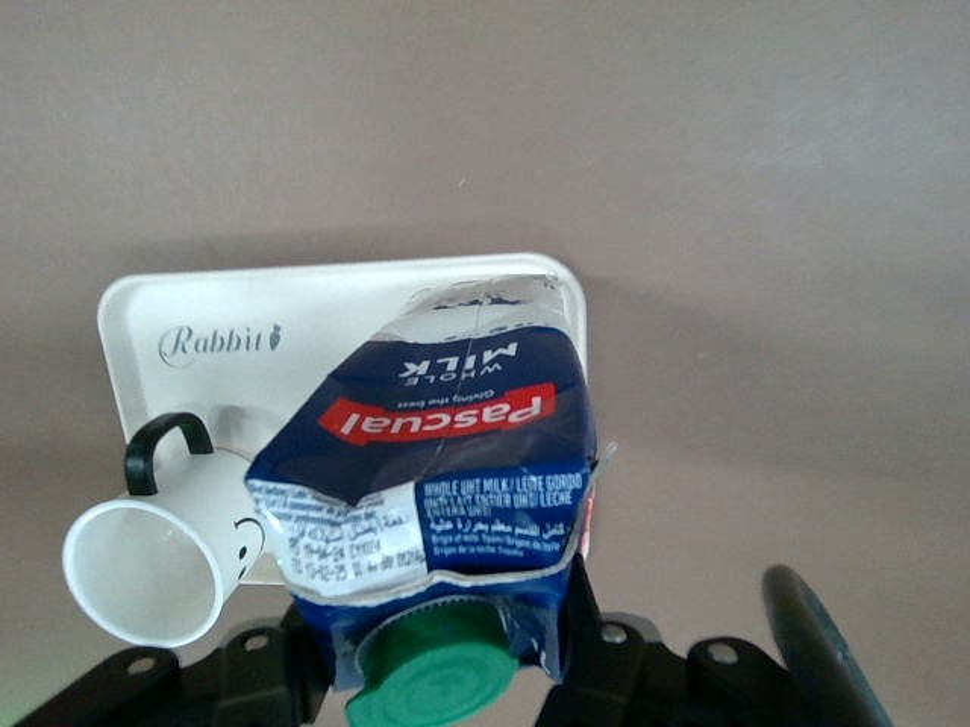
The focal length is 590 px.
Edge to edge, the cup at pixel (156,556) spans 8.1 cm.
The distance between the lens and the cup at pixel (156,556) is 37.5 cm.
